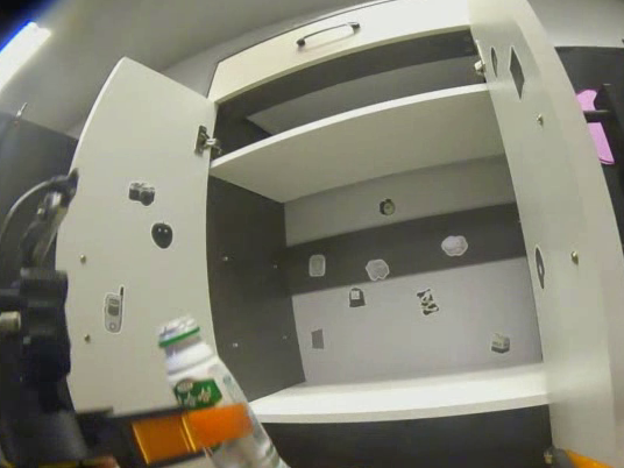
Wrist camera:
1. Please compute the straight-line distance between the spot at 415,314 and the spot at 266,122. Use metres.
0.555 m.
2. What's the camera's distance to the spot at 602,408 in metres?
0.127 m.
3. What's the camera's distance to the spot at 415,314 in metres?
0.713 m.
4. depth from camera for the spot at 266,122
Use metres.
0.765 m.
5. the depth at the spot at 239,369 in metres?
0.599 m.
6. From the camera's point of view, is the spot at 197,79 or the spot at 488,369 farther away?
The spot at 197,79.
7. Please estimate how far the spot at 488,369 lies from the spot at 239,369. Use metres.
0.445 m.
